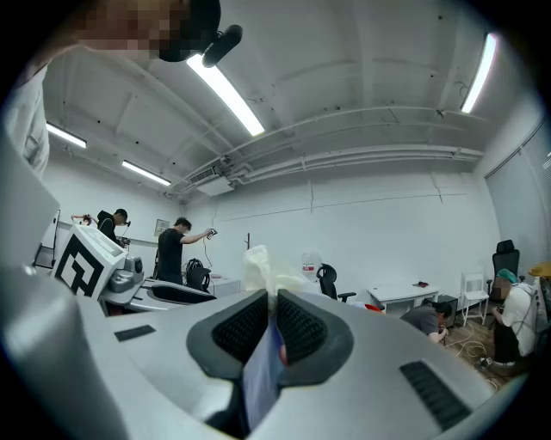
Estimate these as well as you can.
Q1. Please tell me the depth of point (244, 143) as seen from the camera.
A1. 1.75 m

Q2. Of the two, point (247, 153) and point (262, 104), which is closest to the camera?
A2. point (262, 104)

Q3. Point (292, 234) is how far from the camera?
A3. 2.22 m

